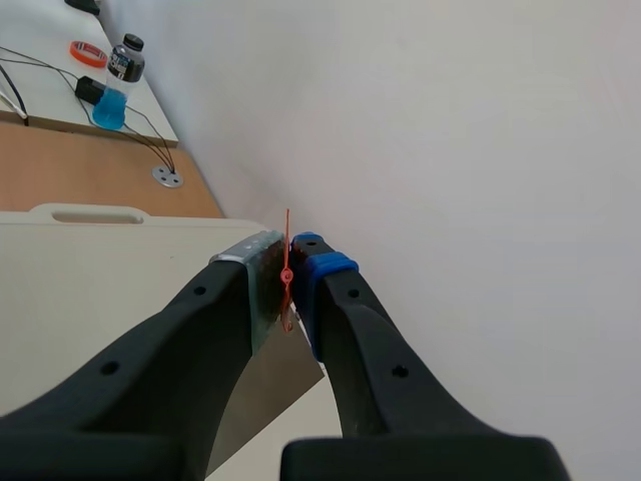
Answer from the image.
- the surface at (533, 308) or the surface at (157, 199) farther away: the surface at (157, 199)
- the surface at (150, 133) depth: 1.00 metres
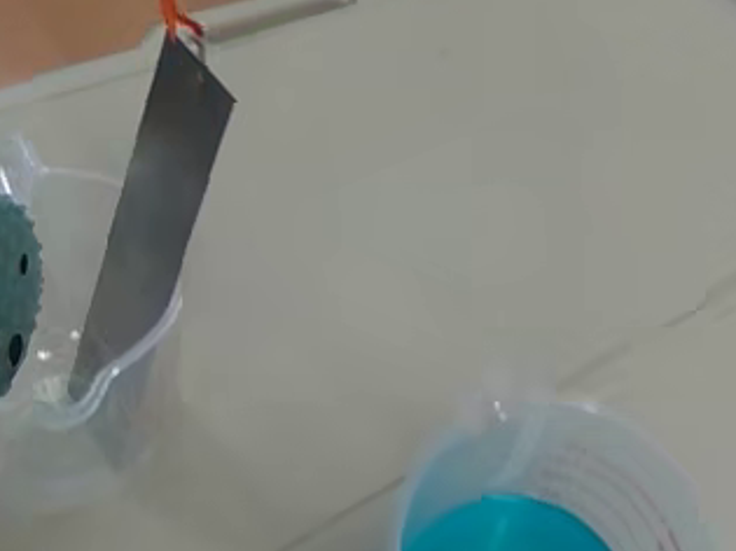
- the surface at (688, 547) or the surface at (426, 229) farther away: the surface at (426, 229)
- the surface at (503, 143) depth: 0.46 metres
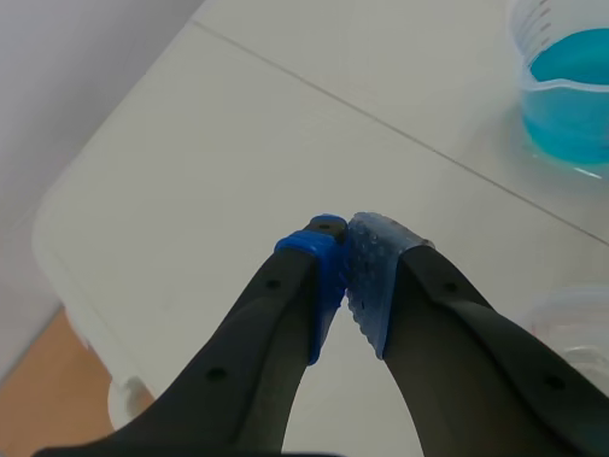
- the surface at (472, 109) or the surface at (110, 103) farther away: the surface at (110, 103)
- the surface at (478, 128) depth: 0.31 metres
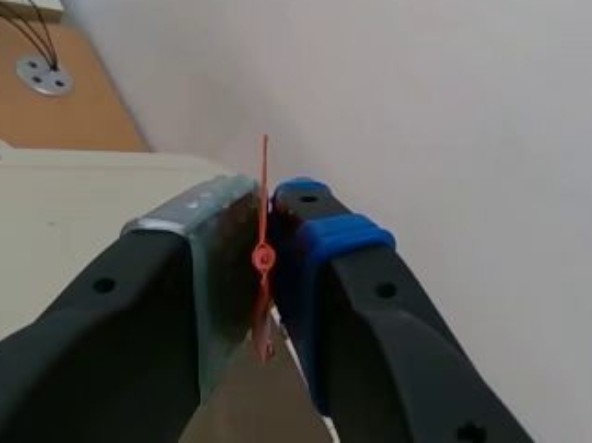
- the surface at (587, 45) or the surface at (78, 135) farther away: the surface at (78, 135)
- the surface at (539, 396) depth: 0.61 metres
